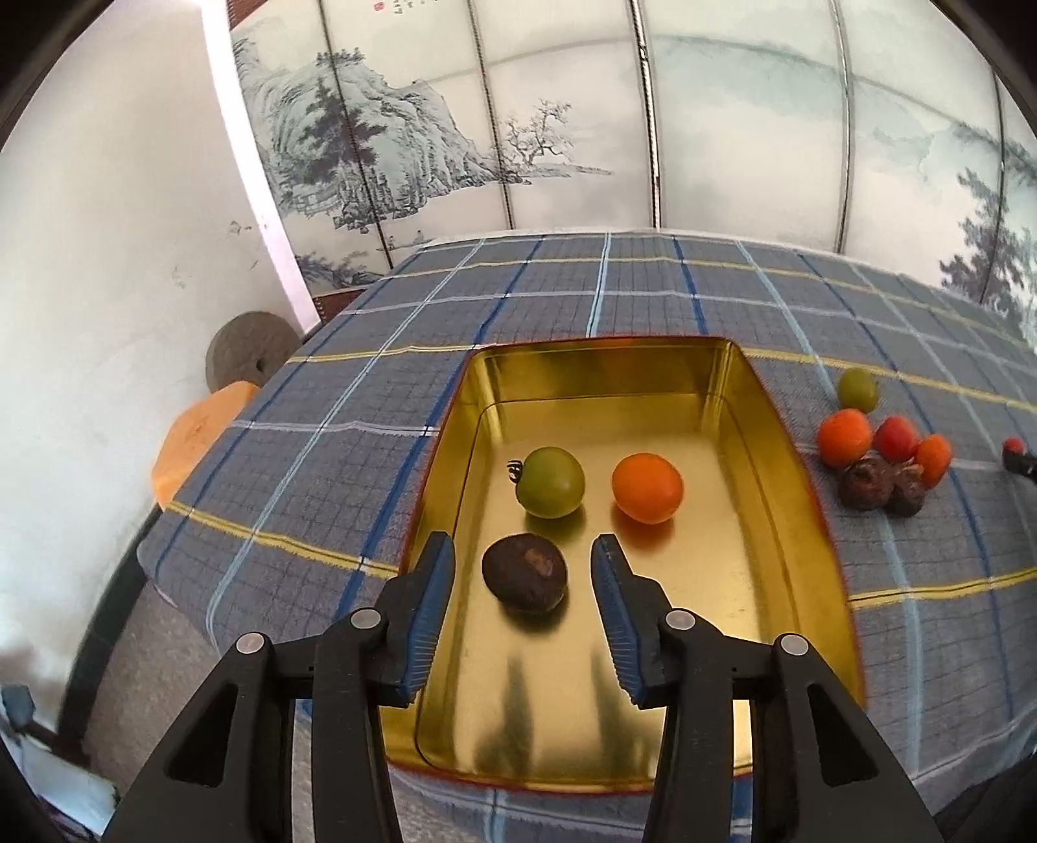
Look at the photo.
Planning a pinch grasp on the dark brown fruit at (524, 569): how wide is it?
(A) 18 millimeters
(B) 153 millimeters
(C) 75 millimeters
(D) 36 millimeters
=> D
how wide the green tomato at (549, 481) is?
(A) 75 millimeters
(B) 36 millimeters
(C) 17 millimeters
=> B
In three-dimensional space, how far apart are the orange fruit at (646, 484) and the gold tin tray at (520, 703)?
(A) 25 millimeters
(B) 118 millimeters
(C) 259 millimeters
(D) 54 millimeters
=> B
